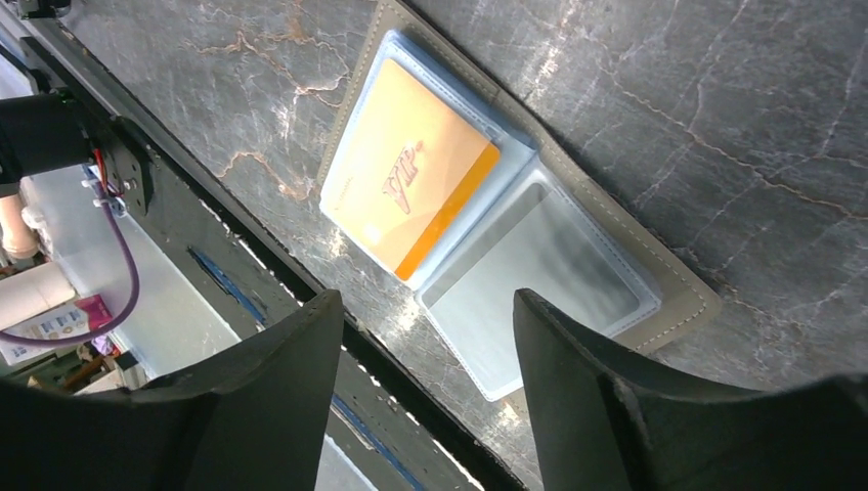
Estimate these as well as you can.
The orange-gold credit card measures 6 cm across.
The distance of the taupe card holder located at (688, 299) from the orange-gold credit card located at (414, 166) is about 11 cm.
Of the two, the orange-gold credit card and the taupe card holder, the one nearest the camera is the taupe card holder.
